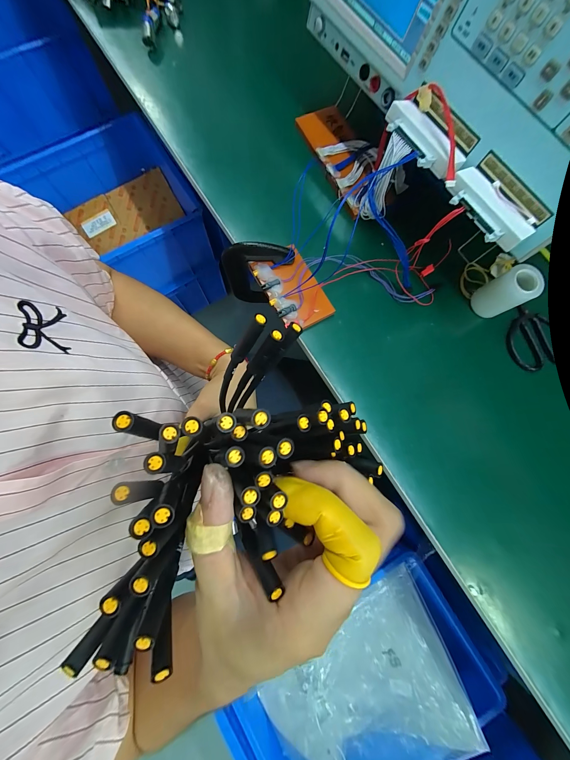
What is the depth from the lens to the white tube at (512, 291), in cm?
35.7
